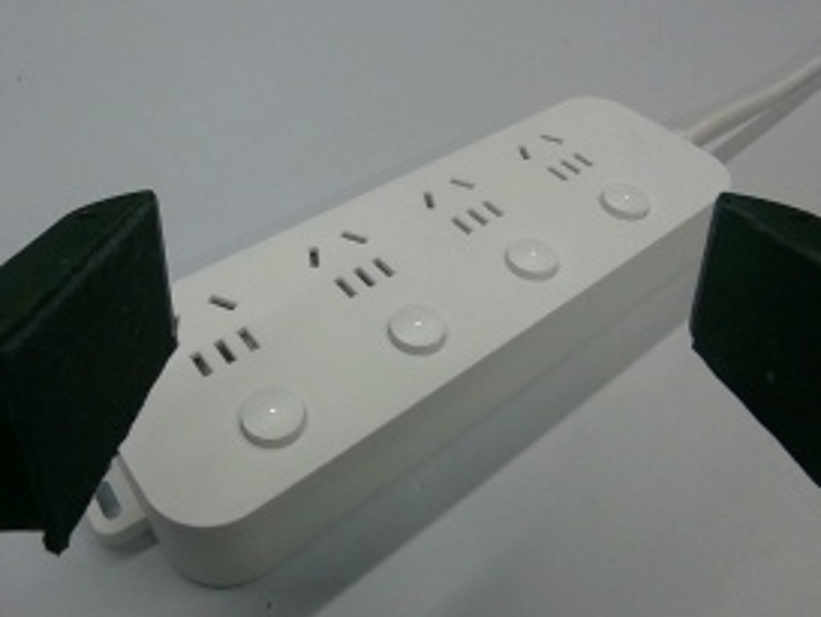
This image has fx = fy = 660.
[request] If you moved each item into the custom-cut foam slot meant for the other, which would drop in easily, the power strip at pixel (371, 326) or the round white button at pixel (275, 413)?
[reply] The round white button
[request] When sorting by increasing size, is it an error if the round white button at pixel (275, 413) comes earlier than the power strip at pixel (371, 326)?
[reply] No
